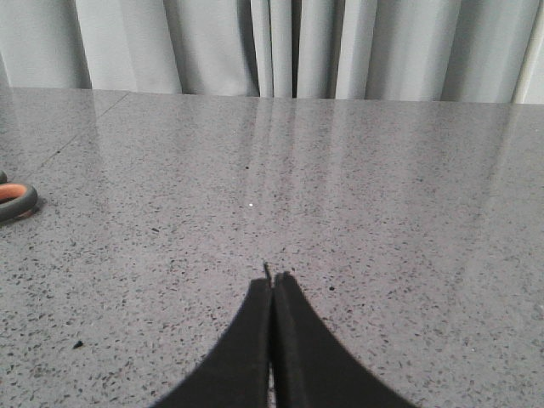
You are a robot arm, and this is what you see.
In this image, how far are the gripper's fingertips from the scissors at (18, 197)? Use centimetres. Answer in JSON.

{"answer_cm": 25.2}

